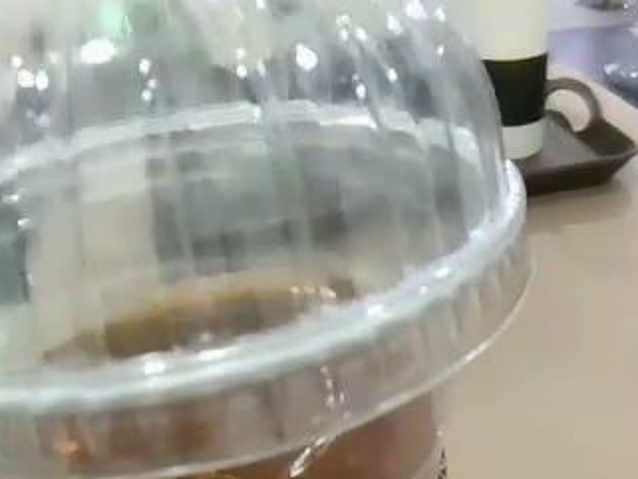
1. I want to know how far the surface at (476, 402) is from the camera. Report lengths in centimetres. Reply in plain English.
Along the camera's viewing axis, the surface at (476, 402) is 36.8 centimetres out.
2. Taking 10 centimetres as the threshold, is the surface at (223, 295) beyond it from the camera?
No.
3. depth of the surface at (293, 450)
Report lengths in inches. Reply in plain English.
The z-distance from the camera to the surface at (293, 450) is 2.7 inches.
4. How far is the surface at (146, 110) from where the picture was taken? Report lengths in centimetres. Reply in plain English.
From the lens, the surface at (146, 110) is about 7.3 centimetres away.
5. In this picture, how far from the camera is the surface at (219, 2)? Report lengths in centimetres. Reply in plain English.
The z-distance from the camera to the surface at (219, 2) is 7.7 centimetres.
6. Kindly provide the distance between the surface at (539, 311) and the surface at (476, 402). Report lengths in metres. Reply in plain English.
The direct distance between the surface at (539, 311) and the surface at (476, 402) works out to 0.089 metres.
